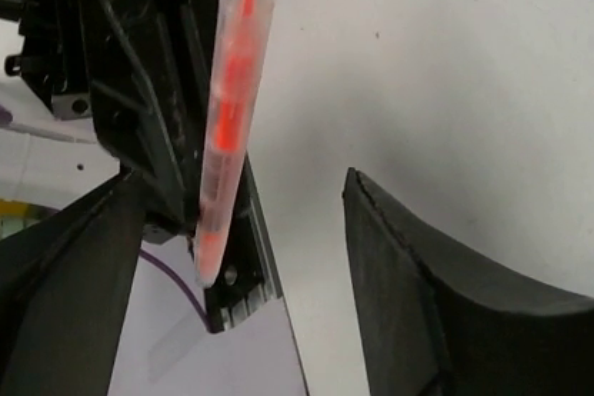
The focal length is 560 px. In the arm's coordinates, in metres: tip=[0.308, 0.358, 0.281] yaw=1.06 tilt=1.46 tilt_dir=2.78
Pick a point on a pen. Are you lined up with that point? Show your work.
Pen: pixel (227, 112)
Spot straight below the gripper: (245, 180)
Gap right in the picture ≈ 0.031 m (as if seen from straight overhead; perspective puts the point's pixel left of the landing spot)
Gap up in the picture ≈ -0.001 m
Picture right, in the arm's axes = (cos(yaw), sin(yaw)) = (cos(1.06), sin(1.06)) = (0.489, 0.872)
Picture up, in the arm's axes = (-sin(yaw), cos(yaw)) = (-0.872, 0.489)
Move = gap right × picture right + gap up × picture up = 0.031 × (0.489, 0.872) + (-0.001) × (-0.872, 0.489) = (0.016, 0.027) m
New position = tip + move = (0.308, 0.358) + (0.016, 0.027) = (0.324, 0.385) m
Distance to move = √(0.016² + 0.027²) = 0.031 m
Lined up (within 0.02 m)? 0.031 ≥ 0.02, so no
